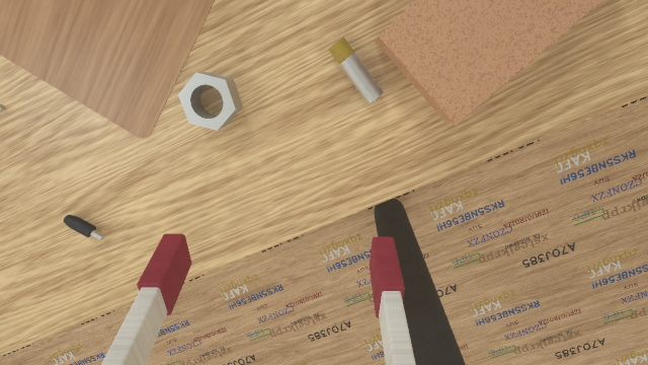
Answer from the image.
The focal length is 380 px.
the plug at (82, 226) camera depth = 0.330 m.
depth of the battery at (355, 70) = 0.273 m.
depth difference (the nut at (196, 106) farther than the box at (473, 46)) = 0.054 m.
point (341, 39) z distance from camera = 0.269 m.
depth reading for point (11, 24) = 0.292 m.
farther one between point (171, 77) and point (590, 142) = Point (590, 142).
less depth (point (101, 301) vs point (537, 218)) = Point (101, 301).
